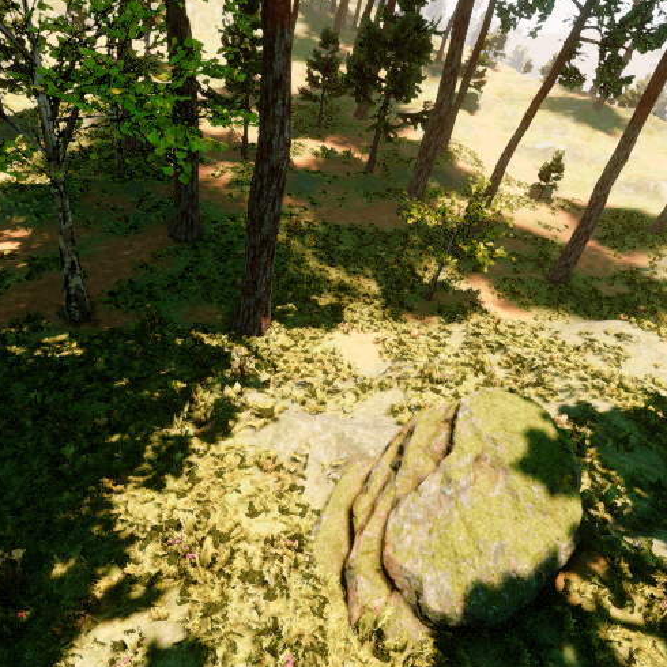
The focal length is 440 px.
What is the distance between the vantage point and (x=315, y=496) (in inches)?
309

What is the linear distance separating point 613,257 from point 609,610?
2528 centimetres

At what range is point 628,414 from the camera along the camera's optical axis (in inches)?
403

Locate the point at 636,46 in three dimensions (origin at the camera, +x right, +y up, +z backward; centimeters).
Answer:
(1337, 1265, -1766)

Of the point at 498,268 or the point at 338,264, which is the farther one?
the point at 498,268

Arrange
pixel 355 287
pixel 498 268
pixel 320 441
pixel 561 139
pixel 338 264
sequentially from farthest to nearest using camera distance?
pixel 561 139 → pixel 498 268 → pixel 338 264 → pixel 355 287 → pixel 320 441

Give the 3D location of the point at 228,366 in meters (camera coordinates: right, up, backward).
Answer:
(-2.87, -0.89, -12.35)

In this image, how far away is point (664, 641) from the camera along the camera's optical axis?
5.07 meters

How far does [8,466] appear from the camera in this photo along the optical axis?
8.82m

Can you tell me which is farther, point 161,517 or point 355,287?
point 355,287

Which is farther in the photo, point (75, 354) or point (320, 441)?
point (75, 354)

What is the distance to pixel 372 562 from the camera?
244 inches

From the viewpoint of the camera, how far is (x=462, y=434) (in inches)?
252

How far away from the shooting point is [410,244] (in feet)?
72.3

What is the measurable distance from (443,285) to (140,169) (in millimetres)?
16687

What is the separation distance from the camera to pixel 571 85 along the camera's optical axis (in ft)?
67.9

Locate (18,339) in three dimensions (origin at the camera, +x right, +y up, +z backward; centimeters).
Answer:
(-849, -12, -1250)

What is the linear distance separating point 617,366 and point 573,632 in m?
11.0

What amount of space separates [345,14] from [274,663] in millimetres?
73785

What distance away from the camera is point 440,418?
7.02 m

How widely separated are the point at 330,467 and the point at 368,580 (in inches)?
91.7

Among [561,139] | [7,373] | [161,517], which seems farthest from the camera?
[561,139]

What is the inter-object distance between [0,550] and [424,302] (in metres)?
15.0
